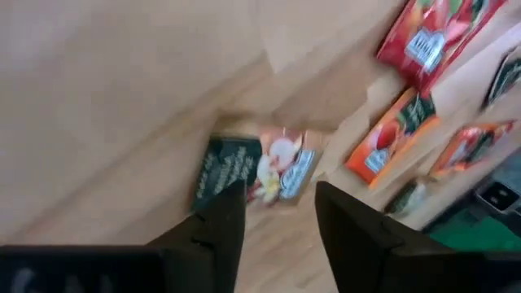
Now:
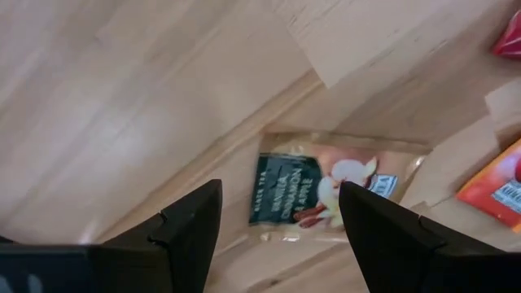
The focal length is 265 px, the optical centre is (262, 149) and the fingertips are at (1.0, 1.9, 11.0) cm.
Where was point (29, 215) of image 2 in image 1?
out of view
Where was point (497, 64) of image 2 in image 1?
[376, 65]
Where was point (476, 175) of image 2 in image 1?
[357, 148]
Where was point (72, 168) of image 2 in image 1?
out of view
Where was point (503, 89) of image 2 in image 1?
[376, 84]
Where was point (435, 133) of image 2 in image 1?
[339, 114]
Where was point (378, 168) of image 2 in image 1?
[303, 145]
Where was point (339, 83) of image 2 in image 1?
[284, 70]
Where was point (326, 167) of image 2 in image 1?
[266, 146]
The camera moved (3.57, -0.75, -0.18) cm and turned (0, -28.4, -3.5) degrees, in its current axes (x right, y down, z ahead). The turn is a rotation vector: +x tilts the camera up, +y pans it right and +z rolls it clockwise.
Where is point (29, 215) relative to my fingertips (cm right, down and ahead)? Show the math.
Match in image 1: out of view, so can't triangulate
Depth by eye ≈ 12.3 cm
Right of the camera ≈ -11.0 cm
Down from the camera ≈ 3.1 cm
From the fingertips = (right, down, depth) - fingertips = (-11.0, 3.1, 12.3) - (1.0, 1.9, 11.0) = (-12.0, 1.2, 1.3) cm
Between the fingers? no
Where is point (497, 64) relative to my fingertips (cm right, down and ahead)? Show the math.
Match in image 1: (376, 65)
Lens distortion: small
Without the rotation = (376, 65) rotated by (0, 28.4, 3.5) degrees = (606, 40)
Shift in x = 606 - 497 = 109 px
Pixels from centre = 606 - 262 = 344 px
Depth = (focal length * move right - pixels from centre * move ahead) / shift = (265 * 3.57 - 344 * (-0.18)) / 109 = (946.05 - (-61.92)) / 109 = 1007.97 / 109 = 9.2 cm
Right of the camera ≈ 8.3 cm
Down from the camera ≈ -3.0 cm
From the fingertips = (right, down, depth) - fingertips = (8.3, -3.0, 9.2) - (1.0, 1.9, 11.0) = (7.3, -4.9, -1.8) cm
Between the fingers? no
